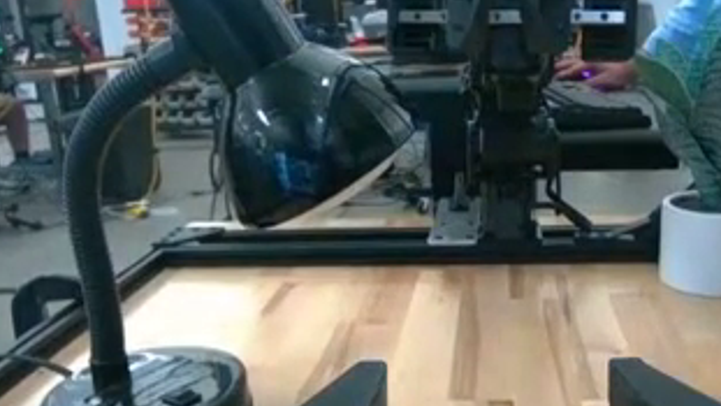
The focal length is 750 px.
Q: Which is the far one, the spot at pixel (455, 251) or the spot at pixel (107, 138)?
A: the spot at pixel (455, 251)
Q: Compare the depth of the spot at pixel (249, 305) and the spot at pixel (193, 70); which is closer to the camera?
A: the spot at pixel (193, 70)
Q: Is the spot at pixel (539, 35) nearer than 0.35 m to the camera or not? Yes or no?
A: no
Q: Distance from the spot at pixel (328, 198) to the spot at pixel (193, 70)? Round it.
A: 0.11 m
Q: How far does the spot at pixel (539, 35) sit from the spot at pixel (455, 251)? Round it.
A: 0.22 m
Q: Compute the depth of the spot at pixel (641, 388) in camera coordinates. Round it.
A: 0.09 m
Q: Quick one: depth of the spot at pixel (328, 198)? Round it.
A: 0.44 m
